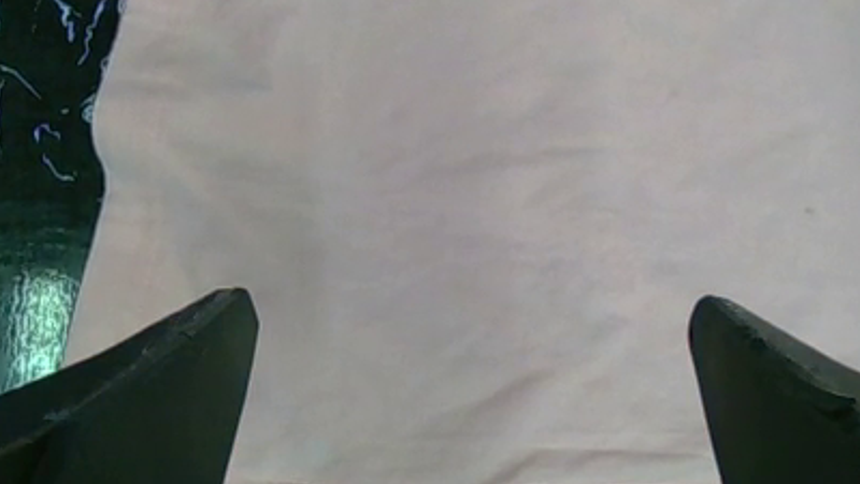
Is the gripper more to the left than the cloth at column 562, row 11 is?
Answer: yes
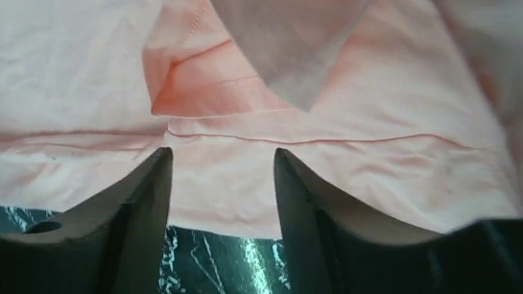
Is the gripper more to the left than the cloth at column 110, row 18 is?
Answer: no
